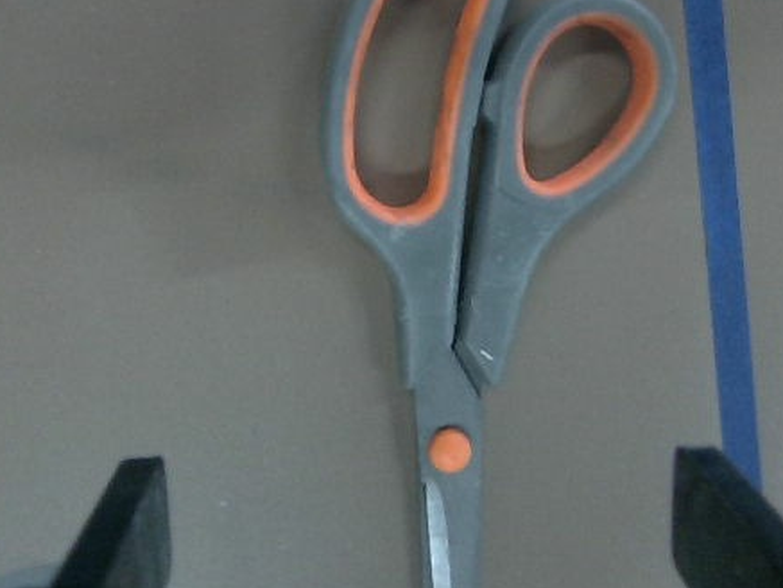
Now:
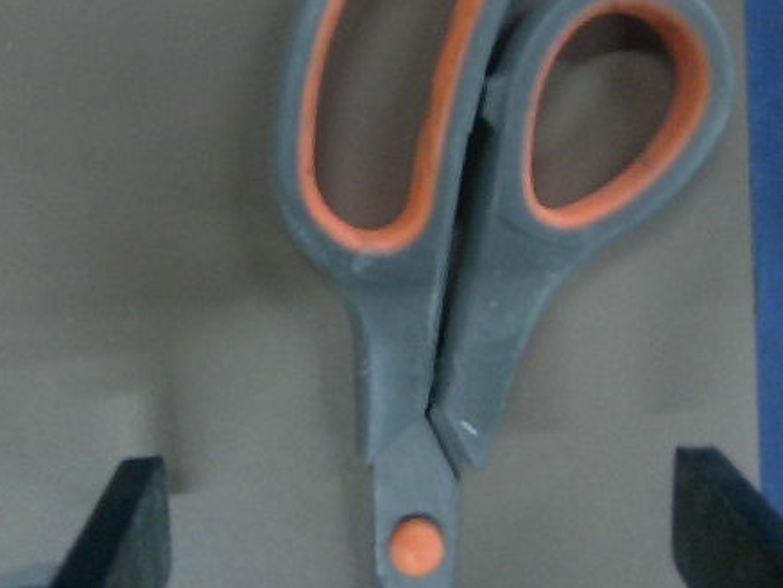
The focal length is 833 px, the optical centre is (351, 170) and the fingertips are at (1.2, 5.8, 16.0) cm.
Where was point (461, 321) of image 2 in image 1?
[475, 273]
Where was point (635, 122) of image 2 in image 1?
[603, 109]
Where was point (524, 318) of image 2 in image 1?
[524, 267]
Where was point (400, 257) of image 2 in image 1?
[425, 226]
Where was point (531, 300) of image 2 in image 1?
[528, 253]
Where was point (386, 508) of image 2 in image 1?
[425, 421]
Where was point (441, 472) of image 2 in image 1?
[467, 391]
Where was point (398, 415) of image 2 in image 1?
[430, 349]
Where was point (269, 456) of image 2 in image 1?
[330, 387]
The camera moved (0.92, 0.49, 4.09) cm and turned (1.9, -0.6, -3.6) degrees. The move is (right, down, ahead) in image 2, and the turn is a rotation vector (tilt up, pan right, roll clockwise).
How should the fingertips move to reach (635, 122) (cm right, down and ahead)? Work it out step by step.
Same point in image 1: (603, 109)
Lens distortion: small
With the camera's turn undone = (603, 109) rotated by (-1.9, 0.6, 3.6) degrees = (615, 153)
Disparity in y = 153 - 122 = 31 px
Pixels from centre = 153 - 170 = -17 px
Depth = (focal length * move down - pixels from centre * move ahead) / disparity = (833 * 0.49 - (-17) * 4.09) / 31 = (408.17 - (-69.53)) / 31 = 477.7 / 31 = 15.4 cm
Right of the camera = (x - centre x) * depth / focal length = (635 - 351) * 15.4 / 833 = 5.3 cm
Down from the camera = (y - centre y) * depth / focal length = (122 - 170) * 15.4 / 833 = -0.9 cm
Offset = (right, down, depth) - fingertips = (5.3, -0.9, 15.4) - (1.2, 5.8, 16.0) = (4.1, -6.7, -0.6) cm
Would the fingertips close on that exact spot? no
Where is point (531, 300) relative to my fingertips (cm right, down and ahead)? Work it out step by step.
Same point in image 1: (528, 253)
Lens distortion: small
With the camera's turn undone = (528, 253) rotated by (-1.9, 0.6, 3.6) degrees = (531, 293)
Disparity in y = 293 - 300 = -7 px, too small to triangulate
Depth by eye ~ 14.6 cm
Right of the camera = (x - centre x) * depth / focal length = (531 - 351) * 14.6 / 833 = 3.2 cm
Down from the camera = (y - centre y) * depth / focal length = (300 - 170) * 14.6 / 833 = 2.3 cm
Offset = (right, down, depth) - fingertips = (3.2, 2.3, 14.6) - (1.2, 5.8, 16.0) = (2.0, -3.5, -1.4) cm
Would the fingertips close on that exact spot? no
